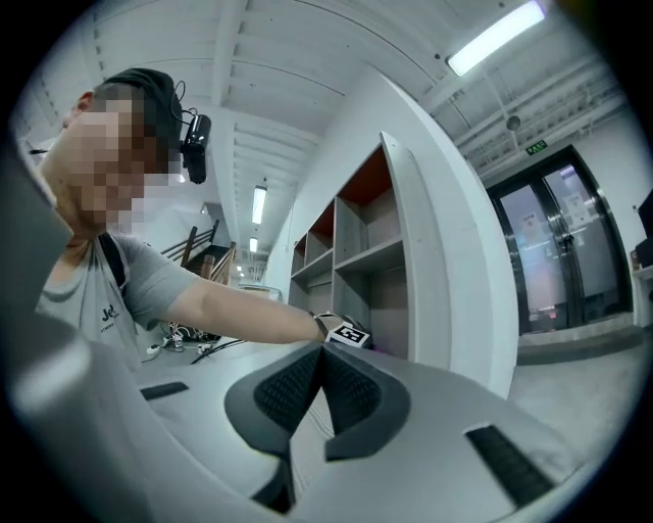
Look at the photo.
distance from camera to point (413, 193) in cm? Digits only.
29.0
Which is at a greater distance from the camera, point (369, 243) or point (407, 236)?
point (369, 243)
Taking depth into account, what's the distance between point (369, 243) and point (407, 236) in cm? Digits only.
29.8
